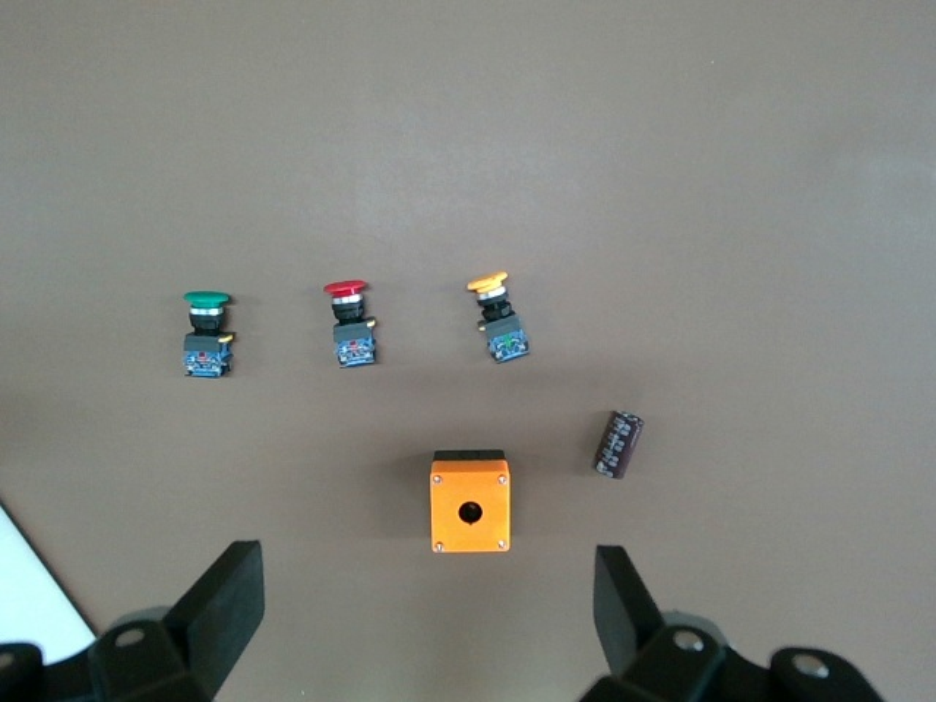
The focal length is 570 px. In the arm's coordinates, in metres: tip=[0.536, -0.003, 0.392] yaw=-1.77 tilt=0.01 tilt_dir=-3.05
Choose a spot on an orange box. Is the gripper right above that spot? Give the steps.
Orange box: pixel (470, 481)
Where the gripper would land: (454, 362)
Error right in the picture ≈ 0.012 m
Error up in the picture ≈ -0.102 m
Picture right, in the arm's axes = (cos(yaw), sin(yaw)) = (cos(-1.77), sin(-1.77)) = (-0.198, -0.980)
Picture up, in the arm's axes = (-sin(yaw), cos(yaw)) = (0.980, -0.198)
Move = error right × picture right + error up × picture up = 0.012 × (-0.198, -0.980) + (-0.102) × (0.980, -0.198) = (-0.102, 0.008) m
Target = tip + move = (0.536, -0.003) + (-0.102, 0.008) = (0.434, 0.005) m
Length of the move = √((-0.102)² + 0.008²) = 0.102 m
Lined up (within 0.02 m)? 0.102 ≥ 0.02, so no
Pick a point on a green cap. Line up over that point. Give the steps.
Green cap: pixel (199, 299)
Where the gripper would land: (454, 362)
Error right in the picture ≈ -0.232 m
Error up in the picture ≈ 0.066 m
Picture right, in the arm's axes = (cos(yaw), sin(yaw)) = (cos(-1.77), sin(-1.77)) = (-0.198, -0.980)
Picture up, in the arm's axes = (-sin(yaw), cos(yaw)) = (0.980, -0.198)
Move = error right × picture right + error up × picture up = -0.232 × (-0.198, -0.980) + 0.066 × (0.980, -0.198) = (0.111, 0.214) m
Target = tip + move = (0.536, -0.003) + (0.111, 0.214) = (0.647, 0.211) m
Length of the move = √(0.111² + 0.214²) = 0.241 m
Lined up before moving (within 0.02 m)? 0.241 ≥ 0.02, so no
